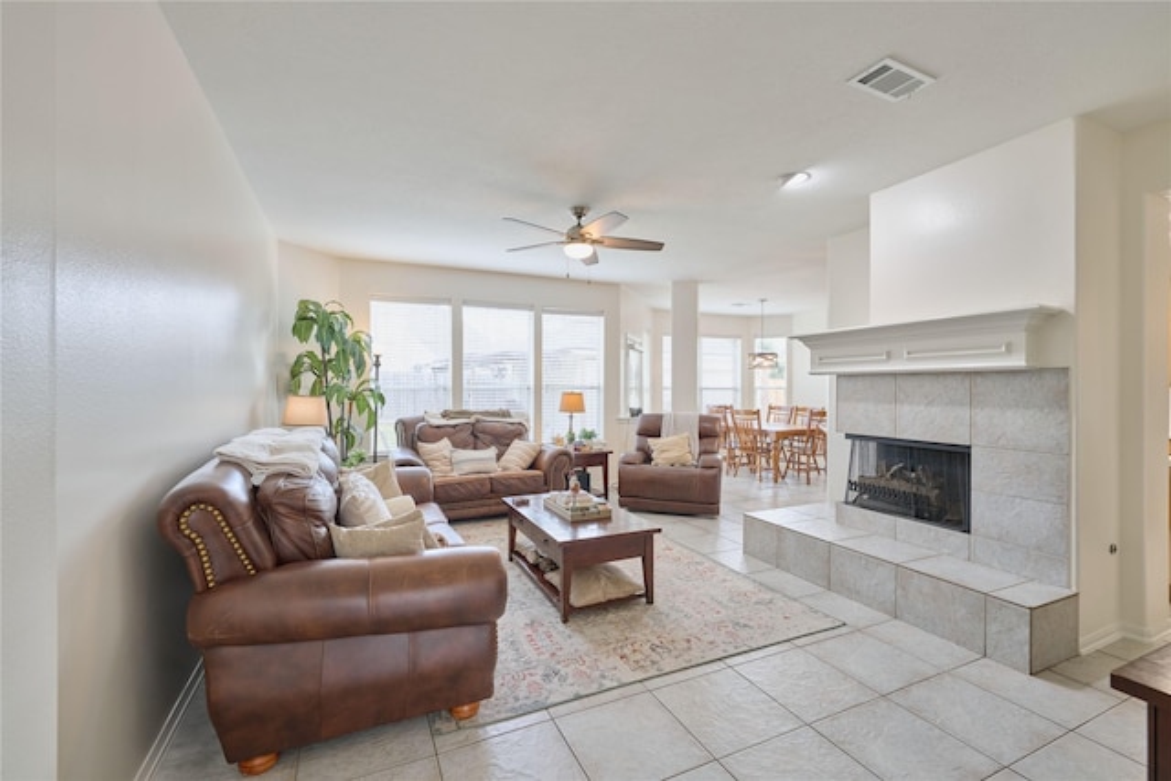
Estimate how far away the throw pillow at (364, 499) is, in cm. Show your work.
Opposite edges: (356, 471), (356, 527)
Real span: about 26.3 cm
Span in the image = 527 - 471 = 56 px
Focal length: about 510 px
Distance from the camera = focal length * real span / span in the image = 510 * 26.3 / 56 = 239.5 cm
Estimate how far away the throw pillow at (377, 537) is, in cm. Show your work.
Opposite edges: (332, 543), (423, 537)
Real span: about 36.4 cm
Span in the image = sqrt((423 - 332)^2 + (543 - 537)^2) = 91 px
Distance from the camera = focal length * real span / span in the image = 510 * 36.4 / 91 = 204.0 cm
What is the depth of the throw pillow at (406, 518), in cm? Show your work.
Opposite edges: (387, 520), (445, 545)
Real span: about 26.7 cm
Span in the image = sqrt((445 - 387)^2 + (545 - 520)^2) = 63 px
Distance from the camera = focal length * real span / span in the image = 510 * 26.7 / 63 = 216.1 cm
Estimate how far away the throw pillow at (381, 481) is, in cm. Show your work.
Opposite edges: (376, 462), (387, 499)
Real span: about 26.0 cm
Span in the image = sqrt((387 - 376)^2 + (499 - 462)^2) = 39 px
Distance from the camera = focal length * real span / span in the image = 510 * 26.0 / 39 = 340.0 cm
